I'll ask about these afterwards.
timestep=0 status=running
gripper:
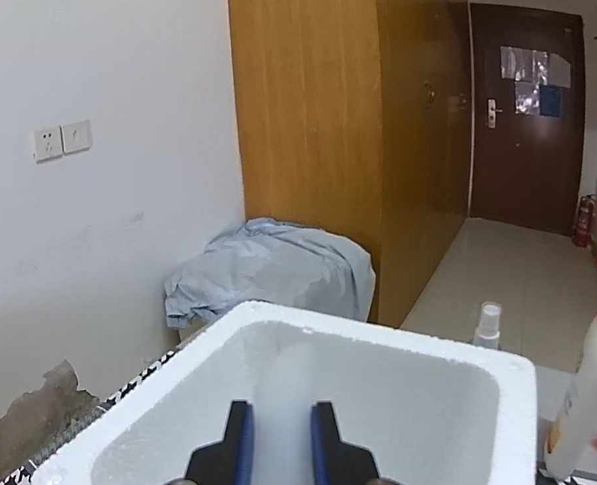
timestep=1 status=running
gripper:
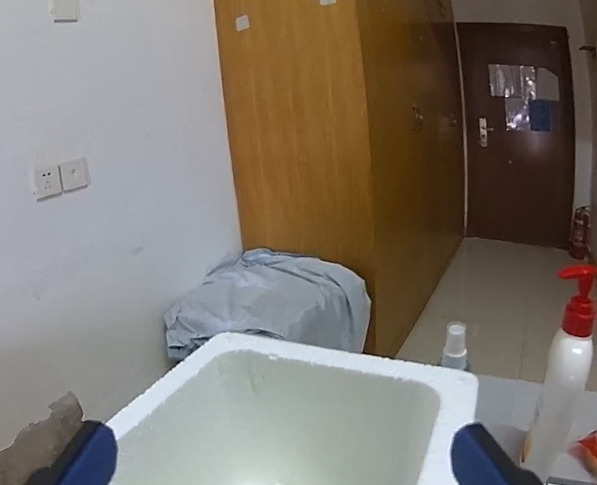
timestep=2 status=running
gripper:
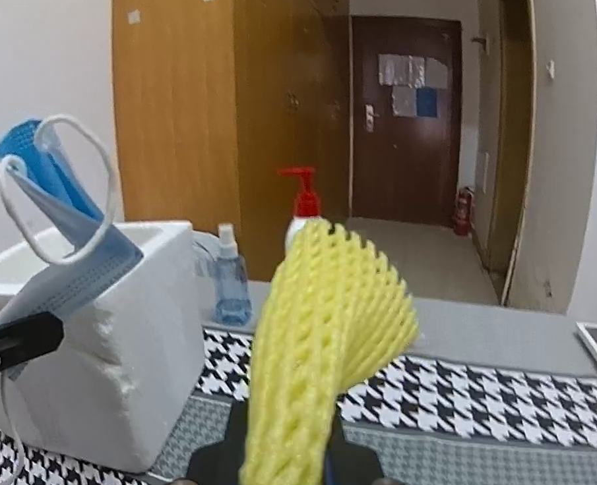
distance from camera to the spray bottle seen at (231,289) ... 0.50 meters
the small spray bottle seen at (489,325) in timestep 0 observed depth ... 0.30 meters
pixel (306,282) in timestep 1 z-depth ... 1.39 meters
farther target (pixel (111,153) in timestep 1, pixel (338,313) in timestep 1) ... Pixel (338,313) in timestep 1
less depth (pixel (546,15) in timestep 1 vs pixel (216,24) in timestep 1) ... Pixel (216,24) in timestep 1
